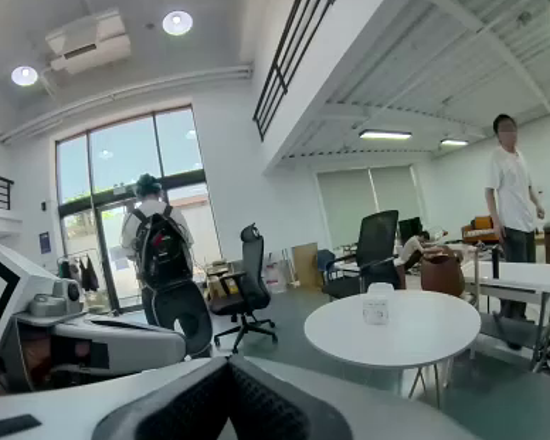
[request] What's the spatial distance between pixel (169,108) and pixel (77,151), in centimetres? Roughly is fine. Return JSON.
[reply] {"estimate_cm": 246}
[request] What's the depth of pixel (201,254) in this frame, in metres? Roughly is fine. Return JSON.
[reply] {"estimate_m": 4.18}
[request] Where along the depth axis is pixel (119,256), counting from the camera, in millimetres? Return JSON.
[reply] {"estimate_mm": 3699}
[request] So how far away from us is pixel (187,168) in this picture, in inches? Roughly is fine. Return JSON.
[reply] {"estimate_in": 173}
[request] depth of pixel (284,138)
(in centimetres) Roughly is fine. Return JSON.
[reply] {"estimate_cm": 328}
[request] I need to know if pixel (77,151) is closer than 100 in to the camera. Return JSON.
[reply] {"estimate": false}
